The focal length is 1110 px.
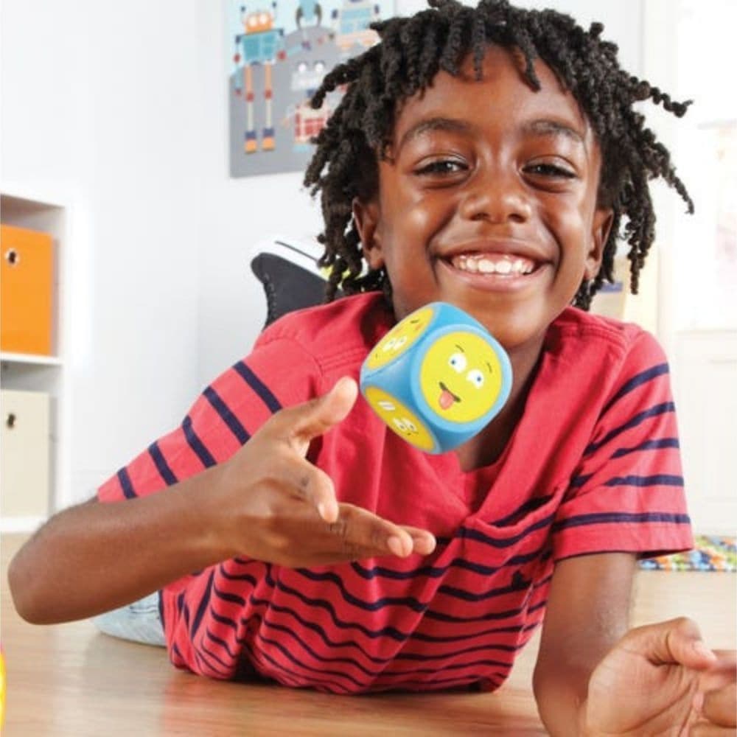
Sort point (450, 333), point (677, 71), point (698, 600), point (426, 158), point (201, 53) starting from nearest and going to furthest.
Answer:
point (450, 333) < point (426, 158) < point (698, 600) < point (677, 71) < point (201, 53)

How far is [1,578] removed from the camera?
66.7 inches

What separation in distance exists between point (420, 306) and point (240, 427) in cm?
16

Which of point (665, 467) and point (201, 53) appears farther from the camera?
point (201, 53)

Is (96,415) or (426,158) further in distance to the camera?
(96,415)

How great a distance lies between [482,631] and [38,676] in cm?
40

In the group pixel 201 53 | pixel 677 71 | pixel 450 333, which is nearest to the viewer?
pixel 450 333

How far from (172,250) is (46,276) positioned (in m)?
0.82

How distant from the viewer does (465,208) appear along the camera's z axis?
76 cm

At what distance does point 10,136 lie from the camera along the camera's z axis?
9.17ft

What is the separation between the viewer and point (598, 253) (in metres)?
0.93

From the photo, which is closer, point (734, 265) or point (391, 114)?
point (391, 114)

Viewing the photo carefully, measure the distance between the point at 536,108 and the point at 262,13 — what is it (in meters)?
2.73

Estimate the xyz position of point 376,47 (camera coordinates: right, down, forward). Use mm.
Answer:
(7, -257, 889)

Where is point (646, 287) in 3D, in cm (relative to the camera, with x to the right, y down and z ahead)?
(65, -19, 262)

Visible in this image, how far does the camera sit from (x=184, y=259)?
3428mm

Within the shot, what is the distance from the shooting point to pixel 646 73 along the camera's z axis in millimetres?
2877

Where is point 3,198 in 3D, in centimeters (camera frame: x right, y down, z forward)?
(-84, -39, 256)

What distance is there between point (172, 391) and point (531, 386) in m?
2.60

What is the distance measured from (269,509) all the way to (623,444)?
1.21 feet

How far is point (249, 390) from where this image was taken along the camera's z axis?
0.78m

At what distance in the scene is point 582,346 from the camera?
88cm

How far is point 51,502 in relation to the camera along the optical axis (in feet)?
8.70
